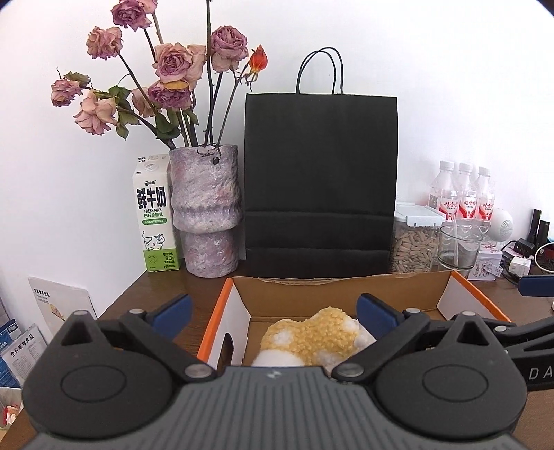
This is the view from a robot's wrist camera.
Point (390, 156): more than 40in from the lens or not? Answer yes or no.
no
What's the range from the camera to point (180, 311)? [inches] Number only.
4.7
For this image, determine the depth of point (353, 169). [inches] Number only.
15.4
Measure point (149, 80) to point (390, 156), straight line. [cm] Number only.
52.5
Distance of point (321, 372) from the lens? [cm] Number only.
5.8
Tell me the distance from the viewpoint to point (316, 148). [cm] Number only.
39.3
